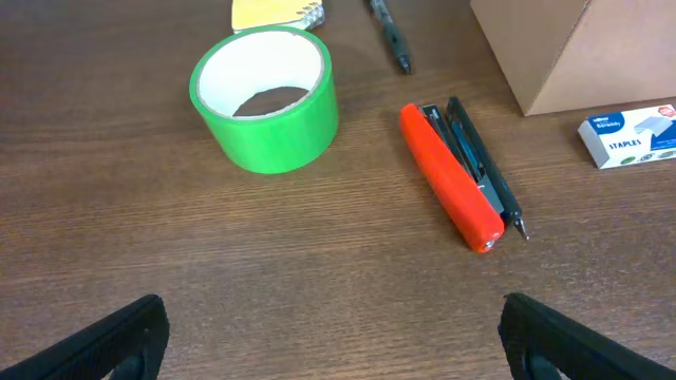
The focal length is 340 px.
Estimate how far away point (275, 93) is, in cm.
26.9
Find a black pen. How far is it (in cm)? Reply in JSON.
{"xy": [399, 51], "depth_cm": 27.1}
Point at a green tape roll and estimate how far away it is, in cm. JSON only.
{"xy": [273, 57], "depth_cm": 24.6}
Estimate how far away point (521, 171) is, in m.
0.22
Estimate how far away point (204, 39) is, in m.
0.31
